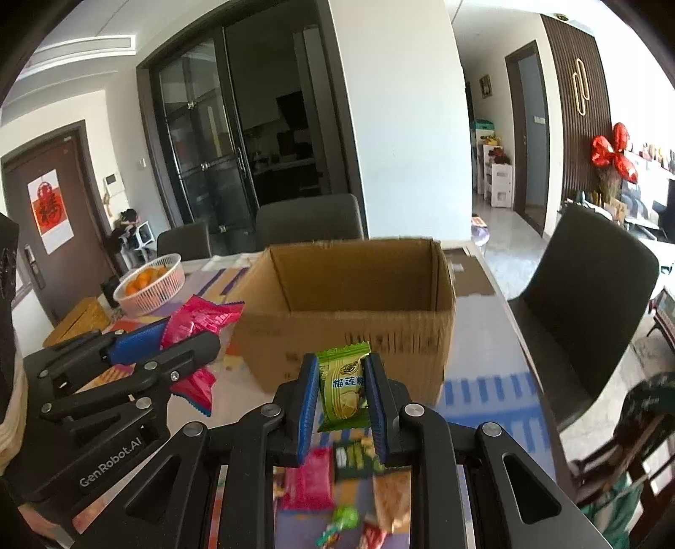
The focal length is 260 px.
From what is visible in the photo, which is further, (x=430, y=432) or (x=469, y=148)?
(x=469, y=148)

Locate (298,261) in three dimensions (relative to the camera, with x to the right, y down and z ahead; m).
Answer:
(-0.059, -0.040, 0.356)

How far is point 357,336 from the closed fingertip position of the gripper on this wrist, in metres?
0.089

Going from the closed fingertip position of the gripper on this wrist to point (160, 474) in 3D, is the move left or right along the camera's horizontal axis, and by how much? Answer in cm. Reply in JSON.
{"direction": "left", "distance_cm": 4.8}

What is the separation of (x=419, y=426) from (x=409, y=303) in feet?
0.999

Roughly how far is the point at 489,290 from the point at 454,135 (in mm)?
1017

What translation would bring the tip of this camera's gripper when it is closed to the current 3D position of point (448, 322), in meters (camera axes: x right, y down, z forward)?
(0.082, -0.012, 0.061)

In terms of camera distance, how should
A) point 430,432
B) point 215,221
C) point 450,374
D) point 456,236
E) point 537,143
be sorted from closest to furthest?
point 430,432
point 450,374
point 456,236
point 215,221
point 537,143

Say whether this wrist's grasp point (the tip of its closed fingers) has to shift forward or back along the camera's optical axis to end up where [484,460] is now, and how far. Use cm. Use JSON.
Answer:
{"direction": "back", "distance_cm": 7.9}

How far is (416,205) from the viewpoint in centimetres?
129.3

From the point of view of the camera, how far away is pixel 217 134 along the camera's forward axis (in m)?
1.364

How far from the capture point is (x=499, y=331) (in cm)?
34.4

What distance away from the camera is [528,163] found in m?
2.364

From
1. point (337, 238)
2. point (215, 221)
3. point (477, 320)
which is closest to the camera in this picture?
point (477, 320)

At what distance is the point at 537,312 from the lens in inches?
23.84

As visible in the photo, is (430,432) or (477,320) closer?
(430,432)

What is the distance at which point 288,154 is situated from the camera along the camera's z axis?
9.673ft

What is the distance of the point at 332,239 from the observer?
2.586 ft

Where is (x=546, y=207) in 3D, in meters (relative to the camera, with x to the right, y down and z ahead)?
(2.006, -0.815, 1.868)

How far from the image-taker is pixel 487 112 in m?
2.790

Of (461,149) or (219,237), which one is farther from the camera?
(219,237)

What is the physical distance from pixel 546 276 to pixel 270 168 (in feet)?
10.932

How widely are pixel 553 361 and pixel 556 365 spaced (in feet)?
0.052

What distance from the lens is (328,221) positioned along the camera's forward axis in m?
0.782

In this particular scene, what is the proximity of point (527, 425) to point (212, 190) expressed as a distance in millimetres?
2024

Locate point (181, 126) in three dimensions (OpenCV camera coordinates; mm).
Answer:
(-1162, -1197, 1341)

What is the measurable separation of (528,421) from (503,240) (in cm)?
241.3
